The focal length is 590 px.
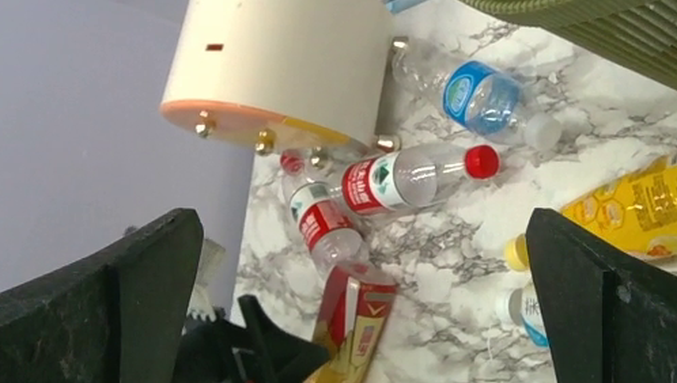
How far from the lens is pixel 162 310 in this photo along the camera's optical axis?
0.425 ft

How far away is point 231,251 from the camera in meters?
1.03

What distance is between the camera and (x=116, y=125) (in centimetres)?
93.8

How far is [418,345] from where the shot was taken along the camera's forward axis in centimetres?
62.5

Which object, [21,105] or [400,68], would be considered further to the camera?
[21,105]

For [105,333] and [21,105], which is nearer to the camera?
[105,333]

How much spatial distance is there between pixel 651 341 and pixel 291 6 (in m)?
0.56

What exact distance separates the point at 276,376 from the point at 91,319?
1.587 ft

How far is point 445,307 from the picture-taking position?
602 mm

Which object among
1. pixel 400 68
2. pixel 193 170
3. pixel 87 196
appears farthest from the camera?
pixel 193 170

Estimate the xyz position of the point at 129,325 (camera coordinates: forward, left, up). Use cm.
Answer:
(11.3, 3.8, -2.4)

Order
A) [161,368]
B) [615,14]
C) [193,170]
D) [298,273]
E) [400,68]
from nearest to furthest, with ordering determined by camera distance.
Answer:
[161,368], [615,14], [400,68], [298,273], [193,170]

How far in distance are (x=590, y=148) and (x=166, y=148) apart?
695 mm

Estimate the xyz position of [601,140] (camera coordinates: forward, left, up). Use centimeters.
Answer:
(48.7, -22.6, 4.4)

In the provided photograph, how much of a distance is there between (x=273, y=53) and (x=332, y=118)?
0.09 metres

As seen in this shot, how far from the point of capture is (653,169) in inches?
15.10

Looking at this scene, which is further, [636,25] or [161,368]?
[636,25]

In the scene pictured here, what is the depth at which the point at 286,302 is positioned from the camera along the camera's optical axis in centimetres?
85.1

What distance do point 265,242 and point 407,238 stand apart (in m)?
0.33

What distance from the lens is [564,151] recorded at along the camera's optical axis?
51.6 centimetres

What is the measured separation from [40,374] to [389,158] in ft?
1.80

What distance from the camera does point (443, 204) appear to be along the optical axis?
630 millimetres

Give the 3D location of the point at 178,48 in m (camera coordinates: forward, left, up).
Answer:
(0.649, 0.173, 0.157)
